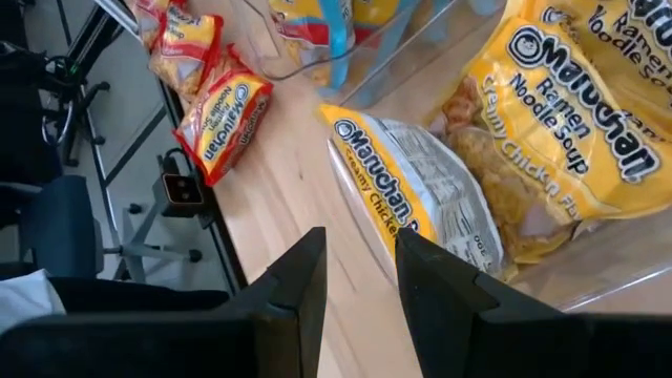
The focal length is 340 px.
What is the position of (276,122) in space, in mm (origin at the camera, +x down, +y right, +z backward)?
(-75, -63, -387)

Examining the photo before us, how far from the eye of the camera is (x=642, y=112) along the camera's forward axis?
0.541 ft

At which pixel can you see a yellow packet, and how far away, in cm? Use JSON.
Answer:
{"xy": [408, 200], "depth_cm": 17.9}

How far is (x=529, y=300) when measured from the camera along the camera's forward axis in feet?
0.210

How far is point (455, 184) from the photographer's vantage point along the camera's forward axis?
197mm

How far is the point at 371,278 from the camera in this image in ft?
1.001

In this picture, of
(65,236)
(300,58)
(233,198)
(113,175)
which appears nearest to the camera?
(300,58)

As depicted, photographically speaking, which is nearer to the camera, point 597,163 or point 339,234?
point 597,163

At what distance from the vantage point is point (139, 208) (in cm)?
202.6

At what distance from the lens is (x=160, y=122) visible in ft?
6.635

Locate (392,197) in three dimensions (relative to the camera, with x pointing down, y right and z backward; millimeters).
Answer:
(5, 32, -183)

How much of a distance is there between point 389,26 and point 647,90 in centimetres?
16.8

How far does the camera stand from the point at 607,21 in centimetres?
16.4

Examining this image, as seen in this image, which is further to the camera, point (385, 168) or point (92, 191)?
point (92, 191)

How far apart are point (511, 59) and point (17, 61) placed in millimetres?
850

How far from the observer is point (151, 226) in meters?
1.942

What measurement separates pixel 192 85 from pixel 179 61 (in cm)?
3.2

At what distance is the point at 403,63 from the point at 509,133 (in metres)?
0.137
